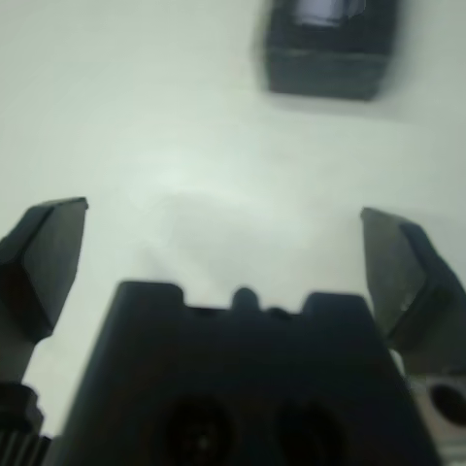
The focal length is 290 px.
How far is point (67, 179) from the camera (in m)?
0.163
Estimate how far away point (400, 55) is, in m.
0.130
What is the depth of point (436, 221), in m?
0.113
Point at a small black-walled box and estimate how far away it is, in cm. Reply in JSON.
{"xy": [327, 48], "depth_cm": 11.5}
